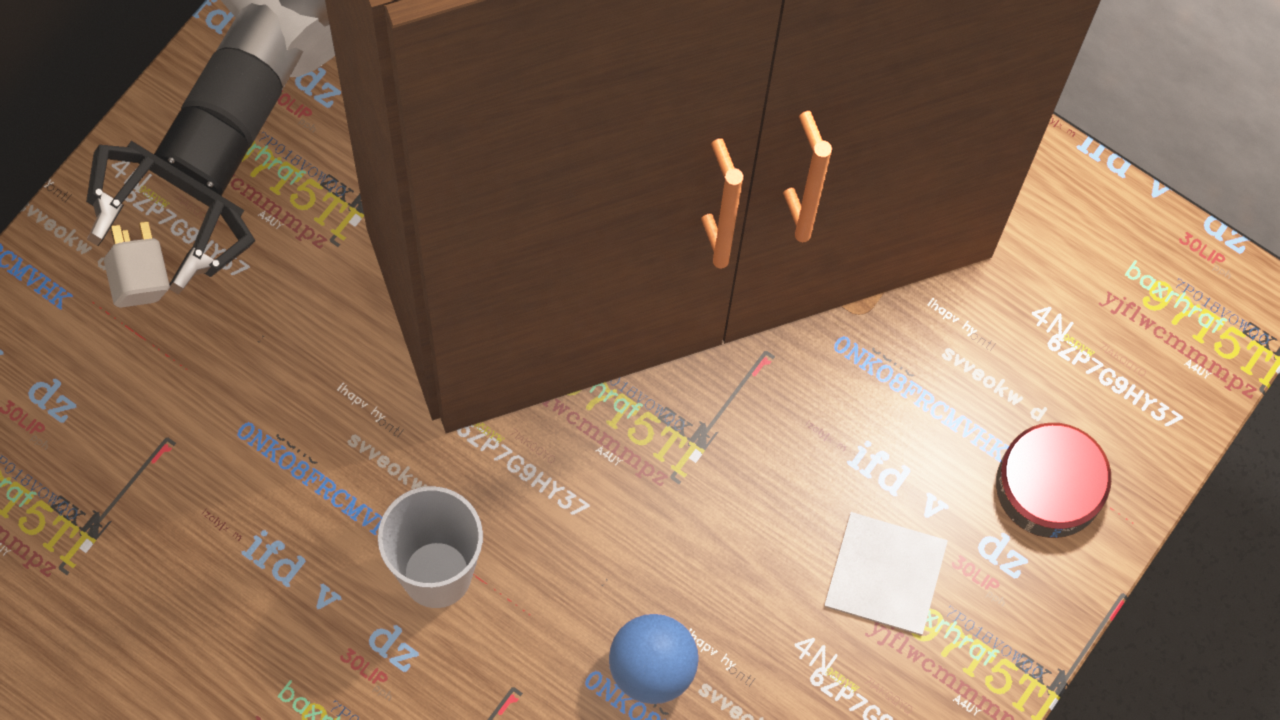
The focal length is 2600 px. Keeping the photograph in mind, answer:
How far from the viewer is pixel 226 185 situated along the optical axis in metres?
1.989

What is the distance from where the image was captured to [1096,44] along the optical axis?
2.695 m

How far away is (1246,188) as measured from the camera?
2.742m

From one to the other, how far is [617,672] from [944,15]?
580 millimetres

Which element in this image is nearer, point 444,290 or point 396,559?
point 444,290

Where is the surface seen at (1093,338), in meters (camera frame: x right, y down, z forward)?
(0.360, -0.017, 2.065)

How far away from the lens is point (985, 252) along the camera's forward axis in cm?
206.3

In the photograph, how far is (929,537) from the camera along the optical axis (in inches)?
78.76

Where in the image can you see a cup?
(431, 544)

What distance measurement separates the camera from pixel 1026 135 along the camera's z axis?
1.847 meters

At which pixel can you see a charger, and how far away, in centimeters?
(135, 268), 193.0 centimeters

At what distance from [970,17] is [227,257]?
2.110 ft

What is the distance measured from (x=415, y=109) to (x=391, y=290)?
551 mm

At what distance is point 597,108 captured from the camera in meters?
1.550

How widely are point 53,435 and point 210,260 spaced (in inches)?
7.50

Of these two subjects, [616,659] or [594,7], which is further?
[616,659]

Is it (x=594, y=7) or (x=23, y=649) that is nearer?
(x=594, y=7)

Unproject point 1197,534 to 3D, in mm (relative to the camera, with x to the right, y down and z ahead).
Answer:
(580, 182, 2709)

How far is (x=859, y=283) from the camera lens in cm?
202.6
